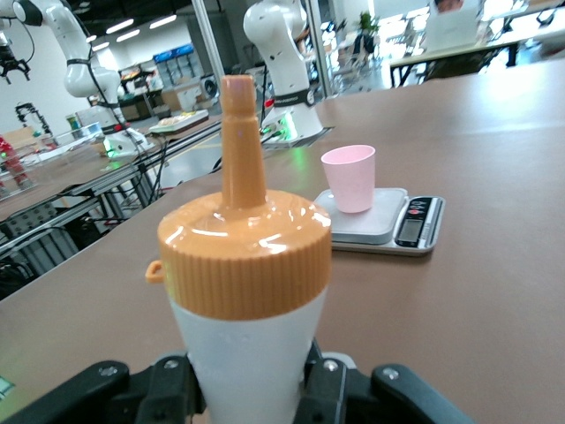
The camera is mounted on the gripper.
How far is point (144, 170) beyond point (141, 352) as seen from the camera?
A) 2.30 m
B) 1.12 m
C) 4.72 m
B
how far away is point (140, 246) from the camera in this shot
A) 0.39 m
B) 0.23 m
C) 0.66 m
C
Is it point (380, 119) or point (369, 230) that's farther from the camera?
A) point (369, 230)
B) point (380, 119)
B
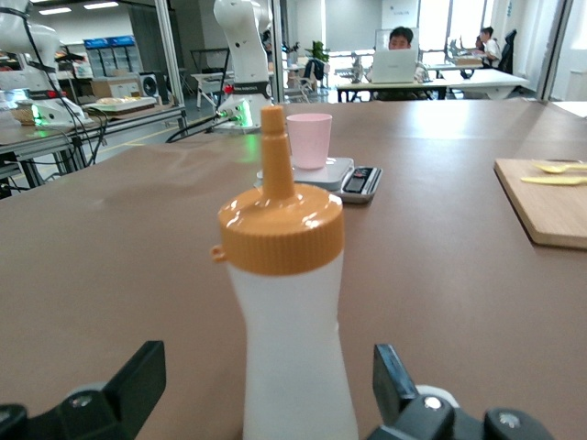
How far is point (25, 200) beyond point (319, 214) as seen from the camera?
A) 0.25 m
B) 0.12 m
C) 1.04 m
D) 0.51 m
D
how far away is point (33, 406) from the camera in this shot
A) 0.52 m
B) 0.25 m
B
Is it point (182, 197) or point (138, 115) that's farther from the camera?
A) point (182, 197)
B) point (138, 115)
B
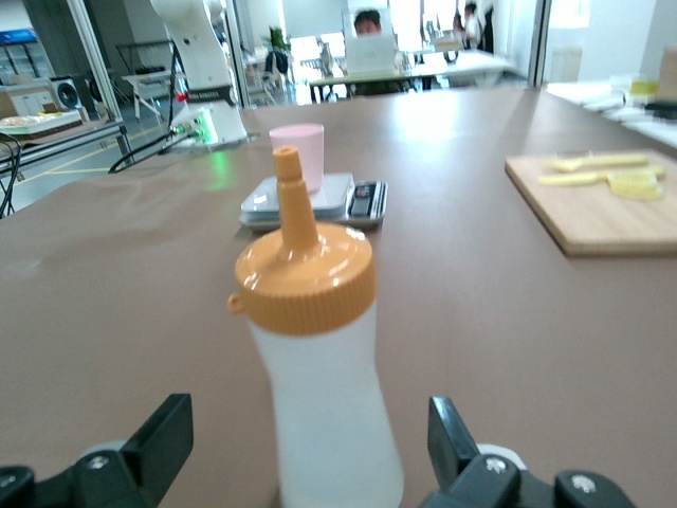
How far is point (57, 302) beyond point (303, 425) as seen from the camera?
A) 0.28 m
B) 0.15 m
A
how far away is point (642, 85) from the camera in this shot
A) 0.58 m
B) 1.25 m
B
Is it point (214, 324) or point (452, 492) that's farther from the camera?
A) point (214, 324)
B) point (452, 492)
A
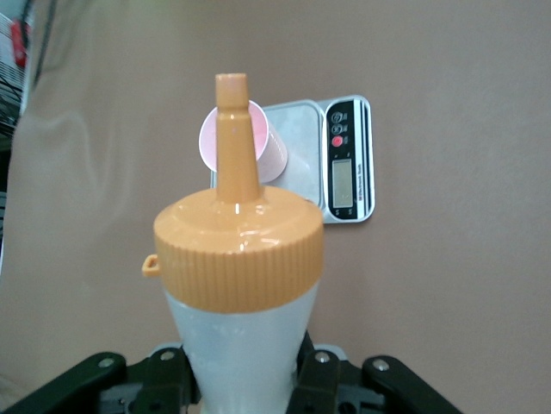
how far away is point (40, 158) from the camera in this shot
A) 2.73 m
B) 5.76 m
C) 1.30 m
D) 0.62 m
D
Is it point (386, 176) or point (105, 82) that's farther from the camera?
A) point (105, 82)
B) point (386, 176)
A
